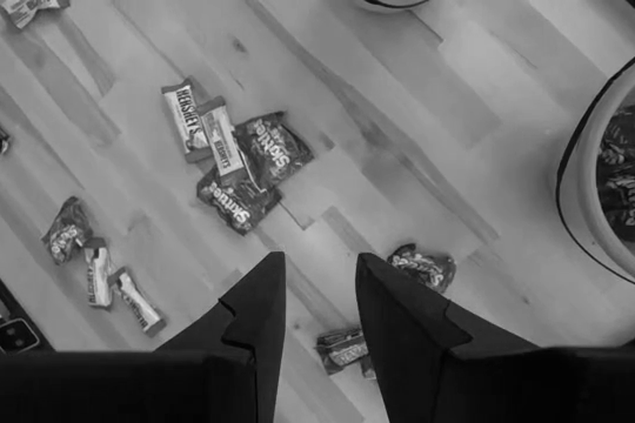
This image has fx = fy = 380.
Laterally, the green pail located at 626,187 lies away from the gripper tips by 267 mm right.
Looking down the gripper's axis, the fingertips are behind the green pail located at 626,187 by 208 mm.
